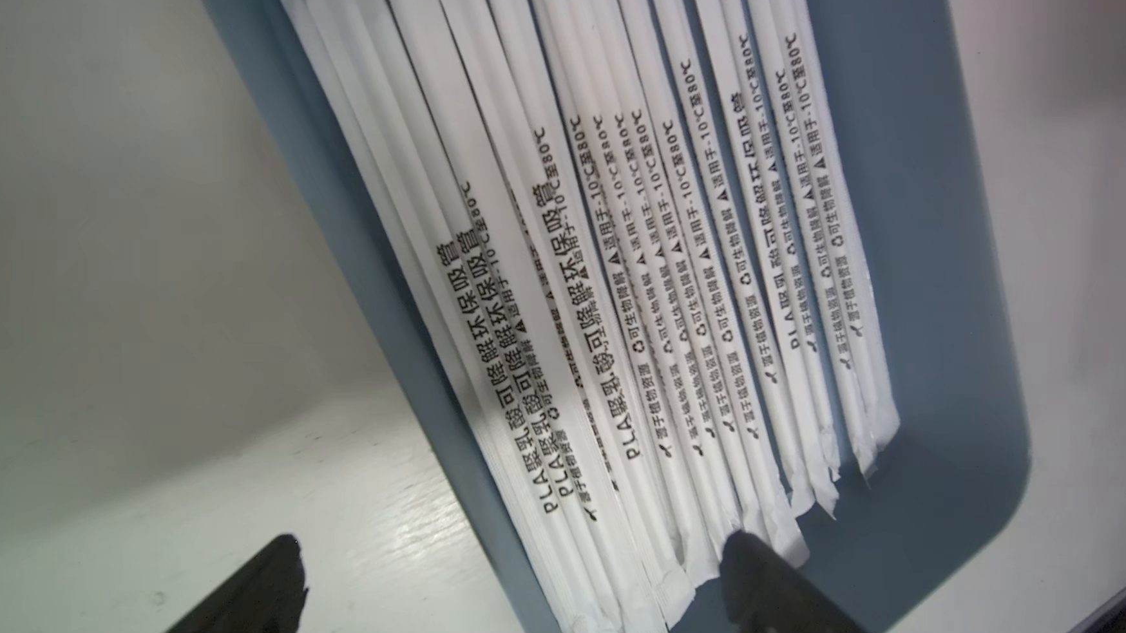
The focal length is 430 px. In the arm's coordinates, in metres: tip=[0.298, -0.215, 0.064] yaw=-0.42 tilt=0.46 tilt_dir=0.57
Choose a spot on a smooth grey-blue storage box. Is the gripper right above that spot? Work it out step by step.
Smooth grey-blue storage box: pixel (941, 498)
Going straight down, the gripper lands at: (486, 464)
Error right in the image ≈ 0.180 m
Error up in the image ≈ -0.027 m
Image right, in the arm's axes = (cos(yaw), sin(yaw)) = (cos(-0.42), sin(-0.42)) = (0.913, -0.408)
Image up, in the arm's axes = (-sin(yaw), cos(yaw)) = (0.408, 0.913)
Move = error right × image right + error up × image up = 0.180 × (0.913, -0.408) + (-0.027) × (0.408, 0.913) = (0.153, -0.098) m
New position = tip + move = (0.298, -0.215) + (0.153, -0.098) = (0.451, -0.313) m
Length of the move = √(0.153² + (-0.098)²) = 0.182 m
Lined up (within 0.02 m)? 0.182 ≥ 0.02, so no
